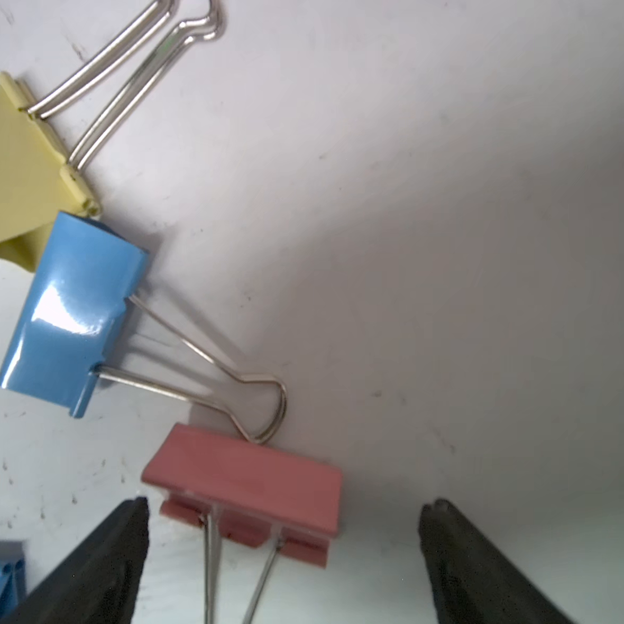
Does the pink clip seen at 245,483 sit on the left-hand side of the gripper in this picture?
Yes.
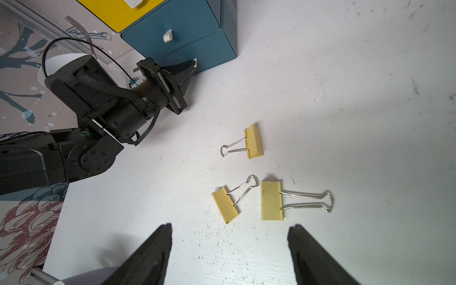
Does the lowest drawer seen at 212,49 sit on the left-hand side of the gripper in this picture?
Yes.
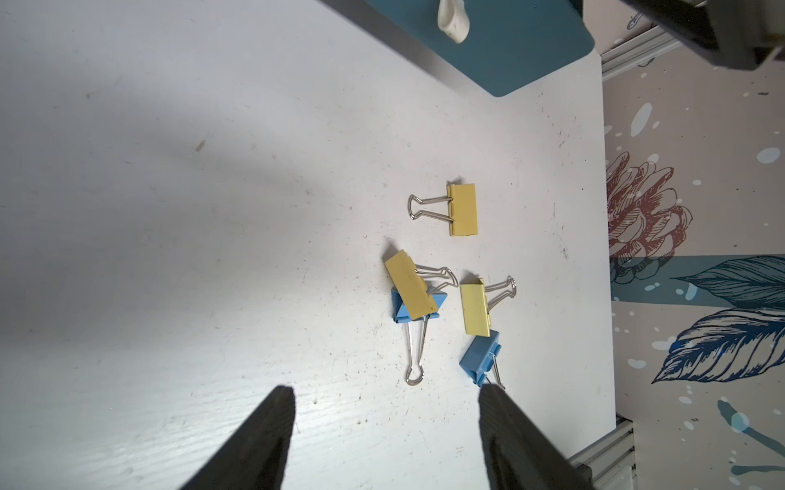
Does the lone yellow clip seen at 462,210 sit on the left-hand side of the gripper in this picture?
No.
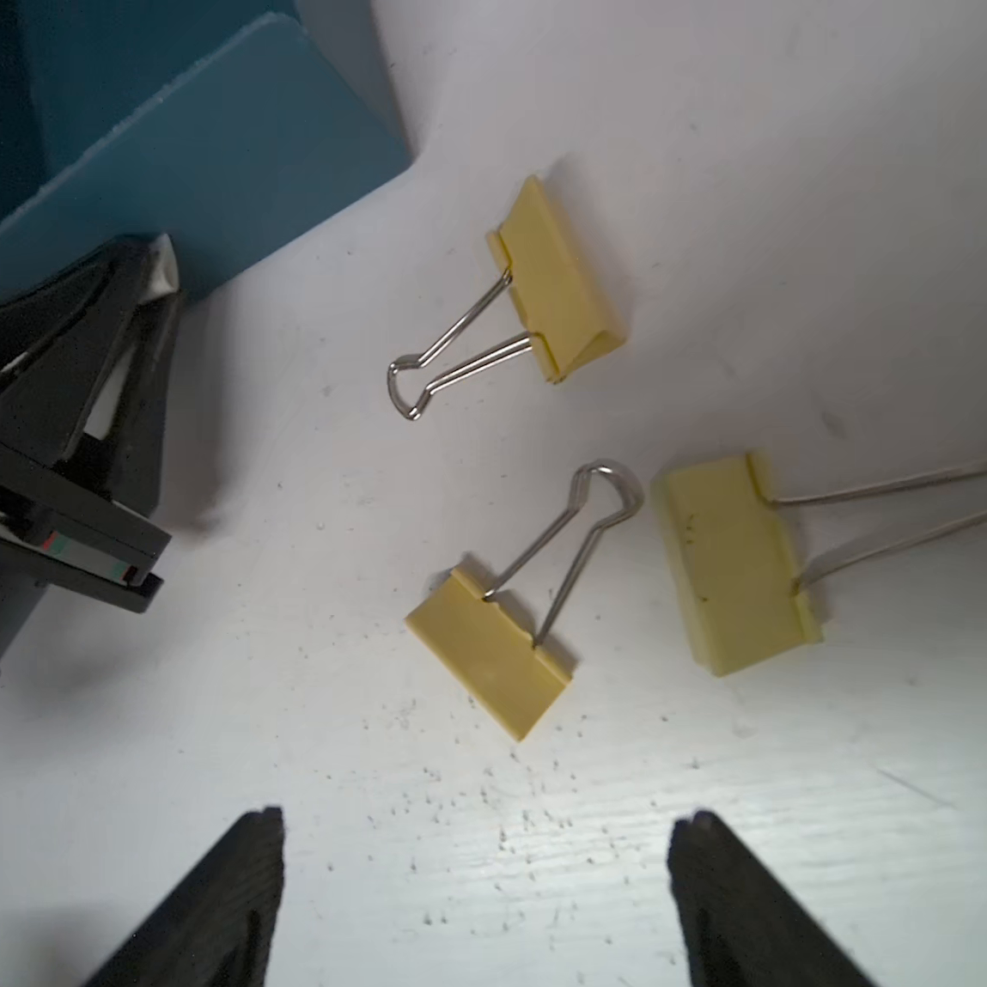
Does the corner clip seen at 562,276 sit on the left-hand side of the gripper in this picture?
No.
